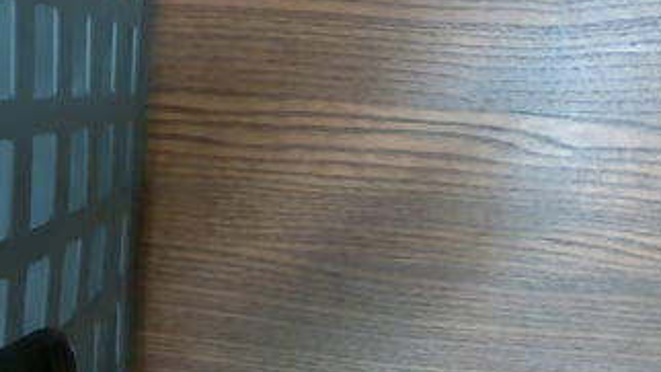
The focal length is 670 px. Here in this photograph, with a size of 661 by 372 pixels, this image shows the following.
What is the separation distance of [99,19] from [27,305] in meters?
0.101

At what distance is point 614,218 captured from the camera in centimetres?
29.5

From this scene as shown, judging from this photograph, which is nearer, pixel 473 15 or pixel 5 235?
pixel 5 235

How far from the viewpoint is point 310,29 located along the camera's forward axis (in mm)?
306

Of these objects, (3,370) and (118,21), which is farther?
(118,21)

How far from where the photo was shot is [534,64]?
0.291 metres

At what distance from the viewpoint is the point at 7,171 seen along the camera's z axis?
0.187 metres

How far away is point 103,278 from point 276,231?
80 millimetres

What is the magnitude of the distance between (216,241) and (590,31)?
7.83 inches

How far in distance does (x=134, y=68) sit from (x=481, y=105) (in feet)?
0.498

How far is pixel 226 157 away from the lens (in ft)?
1.053

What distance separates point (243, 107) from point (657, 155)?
0.192 m

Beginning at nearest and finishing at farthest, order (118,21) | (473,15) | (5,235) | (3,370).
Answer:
(3,370)
(5,235)
(118,21)
(473,15)

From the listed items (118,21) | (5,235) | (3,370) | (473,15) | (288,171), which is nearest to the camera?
(3,370)

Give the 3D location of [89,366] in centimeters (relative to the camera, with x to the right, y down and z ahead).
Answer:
(-8.8, 6.6, 26.6)

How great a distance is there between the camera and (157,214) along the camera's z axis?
1.084ft

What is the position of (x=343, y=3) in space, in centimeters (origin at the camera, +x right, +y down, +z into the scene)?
(0.7, -8.4, 30.2)

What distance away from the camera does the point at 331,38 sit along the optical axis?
12.01 inches

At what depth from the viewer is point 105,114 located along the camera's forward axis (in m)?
0.258

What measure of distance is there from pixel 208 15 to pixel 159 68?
3.4 centimetres

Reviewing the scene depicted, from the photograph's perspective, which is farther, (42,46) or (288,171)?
(288,171)

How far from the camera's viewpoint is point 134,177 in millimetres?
312

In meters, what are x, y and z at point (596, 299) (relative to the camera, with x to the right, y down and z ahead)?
(0.123, 0.053, 0.301)
